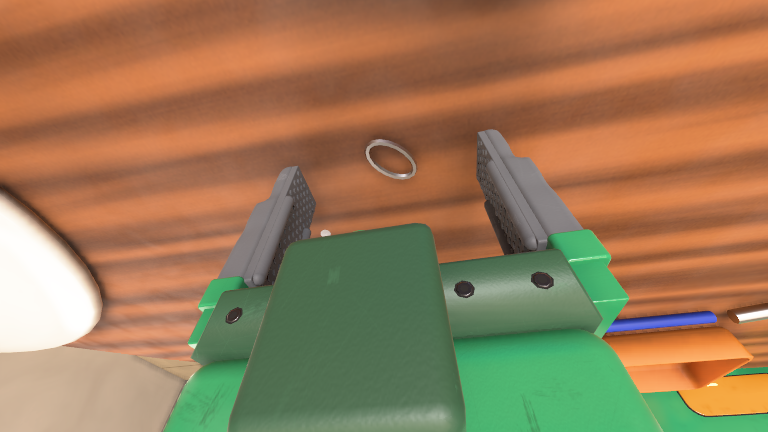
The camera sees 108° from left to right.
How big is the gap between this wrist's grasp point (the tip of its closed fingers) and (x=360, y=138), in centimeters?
2.5

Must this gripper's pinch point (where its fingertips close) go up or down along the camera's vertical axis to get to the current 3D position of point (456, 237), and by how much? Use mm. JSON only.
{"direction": "down", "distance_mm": 41}

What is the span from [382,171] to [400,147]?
19 mm

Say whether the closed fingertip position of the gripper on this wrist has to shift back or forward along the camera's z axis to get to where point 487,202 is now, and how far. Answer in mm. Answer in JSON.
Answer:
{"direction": "back", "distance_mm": 22}

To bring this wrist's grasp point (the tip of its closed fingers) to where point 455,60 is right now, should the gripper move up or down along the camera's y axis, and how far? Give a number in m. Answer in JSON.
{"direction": "up", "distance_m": 0.048}

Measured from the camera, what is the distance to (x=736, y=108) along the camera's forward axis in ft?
0.485

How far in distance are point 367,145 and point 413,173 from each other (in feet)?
0.108

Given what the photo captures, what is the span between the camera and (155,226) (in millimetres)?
204

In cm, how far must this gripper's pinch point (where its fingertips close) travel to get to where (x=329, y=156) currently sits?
3.8

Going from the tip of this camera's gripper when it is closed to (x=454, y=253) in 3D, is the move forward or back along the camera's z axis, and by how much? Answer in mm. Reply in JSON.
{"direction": "forward", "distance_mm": 70}

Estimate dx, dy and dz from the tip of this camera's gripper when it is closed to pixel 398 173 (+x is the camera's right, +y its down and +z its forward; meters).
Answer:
(0.006, -0.001, 0.018)

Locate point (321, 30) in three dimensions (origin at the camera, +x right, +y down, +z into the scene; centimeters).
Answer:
(-2.7, -8.1, 12.3)

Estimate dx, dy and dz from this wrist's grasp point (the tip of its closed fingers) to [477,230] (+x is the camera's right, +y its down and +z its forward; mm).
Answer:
(67, 36, 53)

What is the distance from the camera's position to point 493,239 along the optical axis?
21.6 centimetres

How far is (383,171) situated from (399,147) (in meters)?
0.018

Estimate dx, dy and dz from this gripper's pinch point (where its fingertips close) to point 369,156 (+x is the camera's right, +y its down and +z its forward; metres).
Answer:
(-0.011, -0.009, 0.006)

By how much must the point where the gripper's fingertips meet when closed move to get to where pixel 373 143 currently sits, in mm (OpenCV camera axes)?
(-9, -15, 0)

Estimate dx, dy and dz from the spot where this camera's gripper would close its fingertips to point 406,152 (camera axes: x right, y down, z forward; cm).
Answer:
(1.0, -1.1, 0.4)

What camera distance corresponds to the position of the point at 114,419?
2.028 metres

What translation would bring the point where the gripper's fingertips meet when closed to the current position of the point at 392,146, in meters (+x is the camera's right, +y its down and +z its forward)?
(0.002, -0.014, 0.001)
